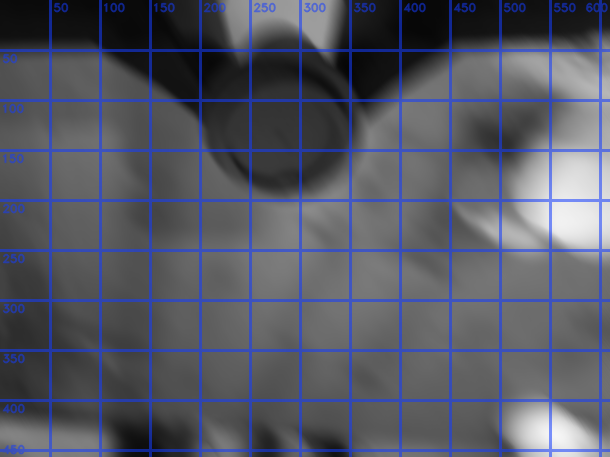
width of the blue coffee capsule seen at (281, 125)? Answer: about 3.4 cm
